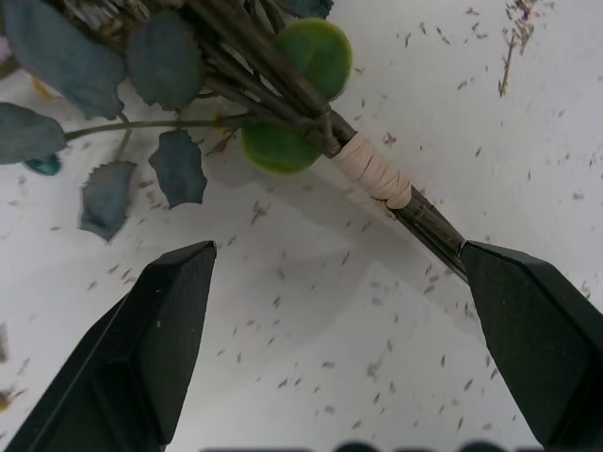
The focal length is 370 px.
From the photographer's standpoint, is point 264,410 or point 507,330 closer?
point 507,330

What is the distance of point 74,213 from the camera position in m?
0.13

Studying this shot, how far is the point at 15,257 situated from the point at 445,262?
0.15 metres

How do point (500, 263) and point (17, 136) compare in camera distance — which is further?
point (17, 136)

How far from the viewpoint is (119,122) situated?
13.0cm

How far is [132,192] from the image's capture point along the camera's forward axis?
0.432 ft

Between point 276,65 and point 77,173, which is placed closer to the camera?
point 276,65

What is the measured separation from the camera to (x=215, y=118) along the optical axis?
0.13 meters

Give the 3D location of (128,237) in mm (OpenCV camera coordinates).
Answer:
(-62, 4, 133)

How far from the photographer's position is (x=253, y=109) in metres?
0.12

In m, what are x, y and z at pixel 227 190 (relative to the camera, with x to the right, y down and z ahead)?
(-0.027, -0.013, 0.133)

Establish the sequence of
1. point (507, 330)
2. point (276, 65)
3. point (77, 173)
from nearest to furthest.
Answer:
point (507, 330) → point (276, 65) → point (77, 173)

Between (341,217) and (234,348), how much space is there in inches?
2.44

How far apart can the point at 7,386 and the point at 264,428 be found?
9.6cm

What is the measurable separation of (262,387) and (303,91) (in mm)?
104

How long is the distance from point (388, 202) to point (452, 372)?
7.0 cm

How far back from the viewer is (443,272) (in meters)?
0.14

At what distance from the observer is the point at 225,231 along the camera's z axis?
134 mm

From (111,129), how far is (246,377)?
0.10 meters

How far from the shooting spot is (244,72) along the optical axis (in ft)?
0.36

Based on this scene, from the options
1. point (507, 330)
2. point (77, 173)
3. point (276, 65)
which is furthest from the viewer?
point (77, 173)

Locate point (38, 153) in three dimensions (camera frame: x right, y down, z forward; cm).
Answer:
(-8.5, -2.4, 11.9)

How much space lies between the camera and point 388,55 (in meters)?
0.13
